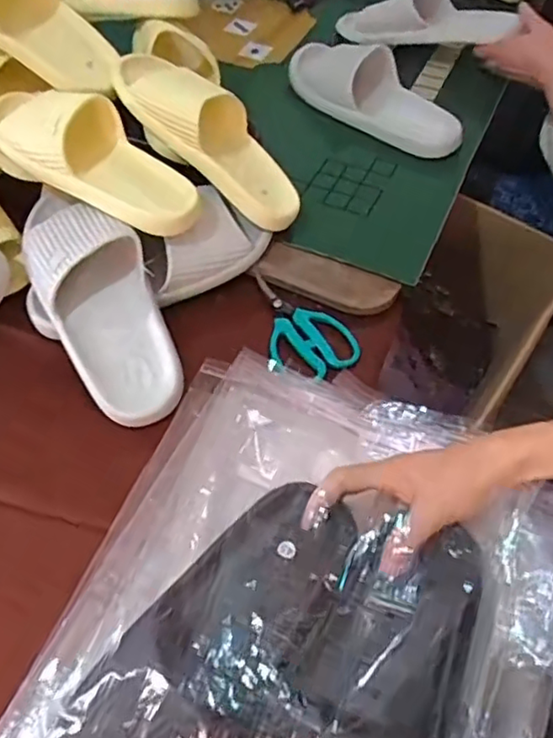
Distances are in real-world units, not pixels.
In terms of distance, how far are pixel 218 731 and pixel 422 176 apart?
27.98 inches

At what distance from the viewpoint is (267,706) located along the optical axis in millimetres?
383

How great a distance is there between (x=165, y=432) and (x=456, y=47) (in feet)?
2.309

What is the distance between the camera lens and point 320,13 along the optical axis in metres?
1.118

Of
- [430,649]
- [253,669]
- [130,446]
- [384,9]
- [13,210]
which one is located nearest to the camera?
[253,669]

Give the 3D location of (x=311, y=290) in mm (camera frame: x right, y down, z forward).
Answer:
(38, -88, 687)

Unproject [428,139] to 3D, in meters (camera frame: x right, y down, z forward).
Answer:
(0.205, -0.311, 0.821)

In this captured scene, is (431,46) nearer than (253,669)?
No

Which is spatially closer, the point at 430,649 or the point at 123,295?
the point at 430,649

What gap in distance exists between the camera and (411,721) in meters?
0.432

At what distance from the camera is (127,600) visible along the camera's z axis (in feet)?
1.632

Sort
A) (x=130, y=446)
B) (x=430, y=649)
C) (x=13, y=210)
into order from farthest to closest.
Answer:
(x=13, y=210)
(x=130, y=446)
(x=430, y=649)

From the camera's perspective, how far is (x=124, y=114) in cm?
67.0

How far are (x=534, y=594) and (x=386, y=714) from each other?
0.448ft

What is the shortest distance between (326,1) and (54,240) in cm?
79.3

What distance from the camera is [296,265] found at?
0.697 meters

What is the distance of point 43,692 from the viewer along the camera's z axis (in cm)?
47.0

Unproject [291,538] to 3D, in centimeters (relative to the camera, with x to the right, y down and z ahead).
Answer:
(1.1, 12.4, 48.8)

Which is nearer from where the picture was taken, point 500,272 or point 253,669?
point 253,669

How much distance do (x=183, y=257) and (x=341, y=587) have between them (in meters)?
0.356

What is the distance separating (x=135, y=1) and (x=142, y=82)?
181mm

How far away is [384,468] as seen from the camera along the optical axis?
0.481 m

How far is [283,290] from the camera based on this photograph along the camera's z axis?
68.4cm
